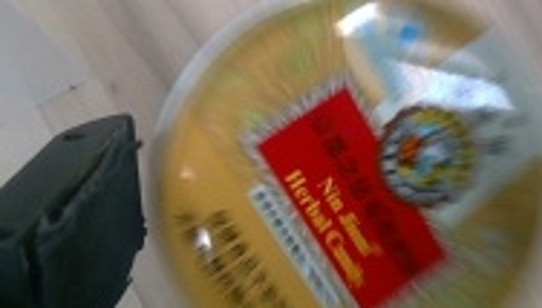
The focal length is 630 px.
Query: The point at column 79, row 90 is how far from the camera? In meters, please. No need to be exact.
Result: 0.18 meters
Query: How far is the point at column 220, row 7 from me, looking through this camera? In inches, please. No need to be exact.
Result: 7 inches
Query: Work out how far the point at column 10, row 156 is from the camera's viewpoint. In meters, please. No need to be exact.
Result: 0.18 meters
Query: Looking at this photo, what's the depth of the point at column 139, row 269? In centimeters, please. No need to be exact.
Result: 18 centimeters
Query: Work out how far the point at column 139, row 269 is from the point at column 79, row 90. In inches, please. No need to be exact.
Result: 2 inches
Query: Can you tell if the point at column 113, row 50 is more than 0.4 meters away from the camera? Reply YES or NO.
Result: NO
